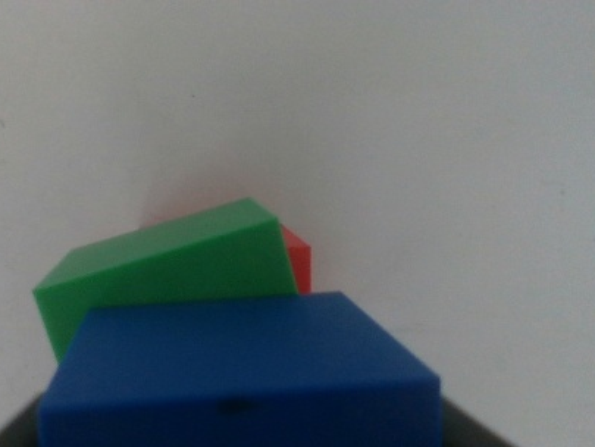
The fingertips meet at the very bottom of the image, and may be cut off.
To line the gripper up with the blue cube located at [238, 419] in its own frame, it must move 1.9 cm up.
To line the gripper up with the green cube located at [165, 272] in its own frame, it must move 2.4 cm up.
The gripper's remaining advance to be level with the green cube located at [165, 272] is 2.0 cm.
